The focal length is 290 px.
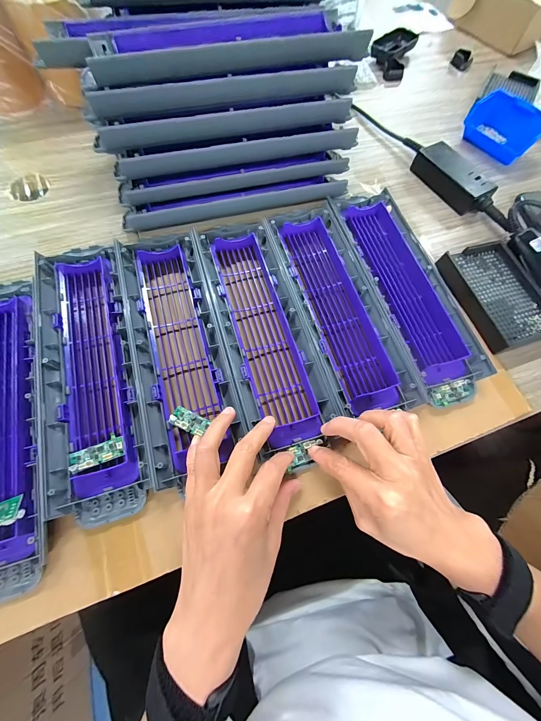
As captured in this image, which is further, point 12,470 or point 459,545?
point 12,470

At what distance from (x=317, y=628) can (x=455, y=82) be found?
3.136ft

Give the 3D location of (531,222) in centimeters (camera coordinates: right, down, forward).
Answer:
(38.3, -20.3, 42.2)

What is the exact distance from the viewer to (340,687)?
232mm

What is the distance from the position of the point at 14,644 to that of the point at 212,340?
76.6cm

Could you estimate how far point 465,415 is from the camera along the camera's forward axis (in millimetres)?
296

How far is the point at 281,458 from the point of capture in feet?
0.77

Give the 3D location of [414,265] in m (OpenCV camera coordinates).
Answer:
(0.169, -0.113, 0.339)

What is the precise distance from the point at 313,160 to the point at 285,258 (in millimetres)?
150

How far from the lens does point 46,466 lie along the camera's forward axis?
0.785 feet

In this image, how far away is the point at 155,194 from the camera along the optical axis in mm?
363

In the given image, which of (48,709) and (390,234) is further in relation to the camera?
(48,709)

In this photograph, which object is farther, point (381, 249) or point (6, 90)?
point (6, 90)

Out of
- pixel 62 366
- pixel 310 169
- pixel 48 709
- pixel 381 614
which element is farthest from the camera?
pixel 48 709

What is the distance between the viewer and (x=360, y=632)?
30.2cm

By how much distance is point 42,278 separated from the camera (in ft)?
1.01

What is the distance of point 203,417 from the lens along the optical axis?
0.27 m

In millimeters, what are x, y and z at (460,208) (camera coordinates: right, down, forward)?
(279, -223, 423)

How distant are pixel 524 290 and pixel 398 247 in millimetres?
166

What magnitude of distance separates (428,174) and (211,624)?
23.02 inches

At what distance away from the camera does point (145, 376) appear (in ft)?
0.90

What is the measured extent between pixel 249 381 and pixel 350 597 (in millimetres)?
297

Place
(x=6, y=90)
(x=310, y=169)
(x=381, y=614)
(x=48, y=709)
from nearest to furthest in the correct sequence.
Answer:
(x=381, y=614) < (x=310, y=169) < (x=6, y=90) < (x=48, y=709)
